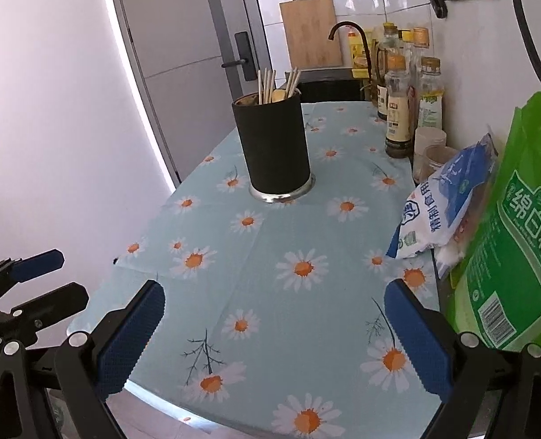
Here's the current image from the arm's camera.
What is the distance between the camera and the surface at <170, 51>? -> 1315 mm
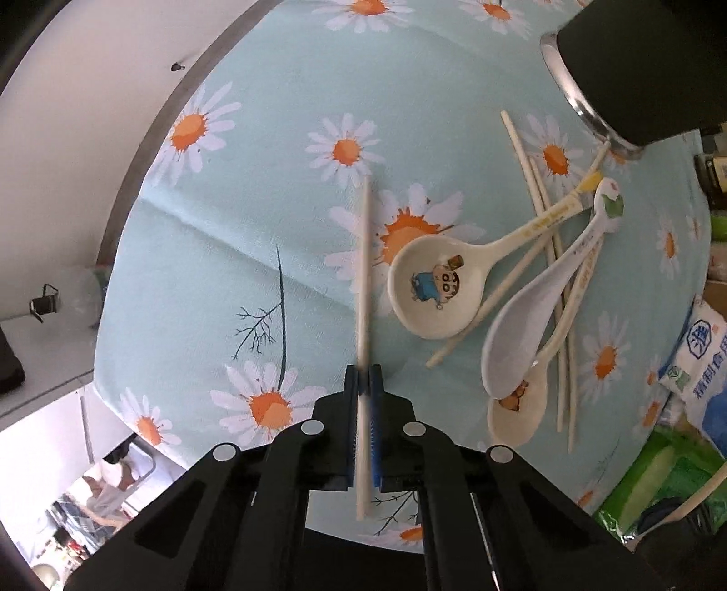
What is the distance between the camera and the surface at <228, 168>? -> 112 mm
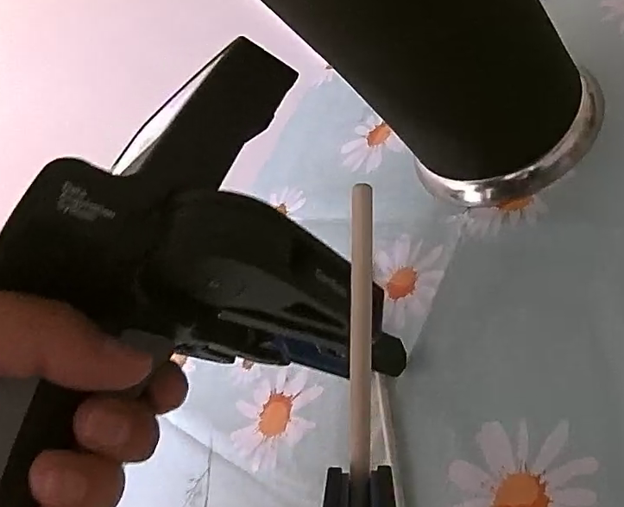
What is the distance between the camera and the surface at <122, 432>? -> 139 mm
